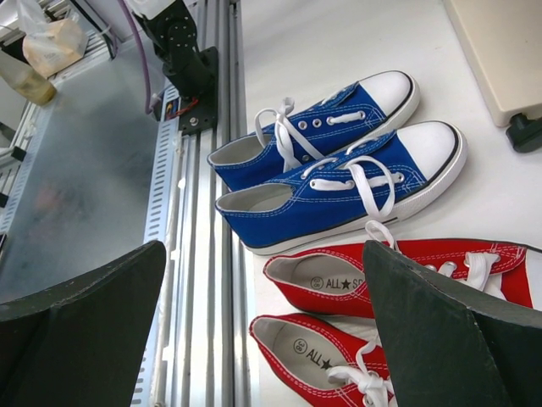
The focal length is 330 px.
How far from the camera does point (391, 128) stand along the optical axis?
1.208 ft

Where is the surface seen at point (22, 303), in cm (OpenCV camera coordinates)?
(-6.1, 2.4, 8.1)

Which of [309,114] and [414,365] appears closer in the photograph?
[414,365]

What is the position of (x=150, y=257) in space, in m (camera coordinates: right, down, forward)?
(-0.048, 0.020, 0.132)

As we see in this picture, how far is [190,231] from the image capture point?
0.45 m

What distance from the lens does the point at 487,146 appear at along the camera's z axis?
0.34 metres

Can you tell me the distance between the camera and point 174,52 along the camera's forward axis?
48.4cm

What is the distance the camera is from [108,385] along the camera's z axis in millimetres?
98

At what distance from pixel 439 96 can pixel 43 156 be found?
2.492ft

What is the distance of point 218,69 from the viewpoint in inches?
22.99

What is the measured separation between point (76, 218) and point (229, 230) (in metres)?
0.31

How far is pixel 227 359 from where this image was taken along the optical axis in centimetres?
34.8

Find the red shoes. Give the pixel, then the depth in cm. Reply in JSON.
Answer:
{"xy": [339, 303], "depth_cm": 27.0}

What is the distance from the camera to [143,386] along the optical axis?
1.212ft

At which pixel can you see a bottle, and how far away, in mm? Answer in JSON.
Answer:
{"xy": [34, 86], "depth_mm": 783}

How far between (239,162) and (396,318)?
299 millimetres

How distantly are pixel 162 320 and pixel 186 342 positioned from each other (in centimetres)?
4.6

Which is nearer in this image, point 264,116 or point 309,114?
point 309,114

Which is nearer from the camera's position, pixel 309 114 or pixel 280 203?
pixel 280 203
